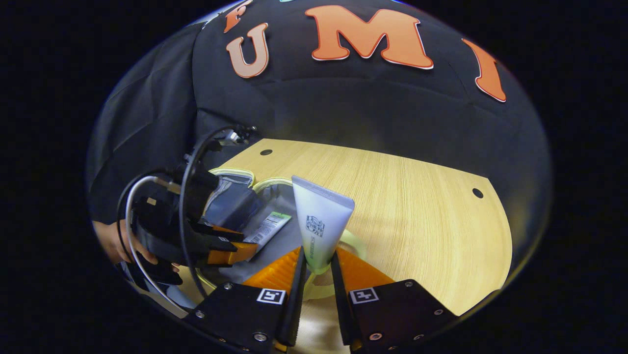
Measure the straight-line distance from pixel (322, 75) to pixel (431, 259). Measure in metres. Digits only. 0.65
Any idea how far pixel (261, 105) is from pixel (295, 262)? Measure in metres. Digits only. 0.70
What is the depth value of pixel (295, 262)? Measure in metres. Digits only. 0.11
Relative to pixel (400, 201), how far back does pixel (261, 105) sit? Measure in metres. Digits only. 0.21
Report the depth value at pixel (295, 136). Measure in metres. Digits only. 0.68
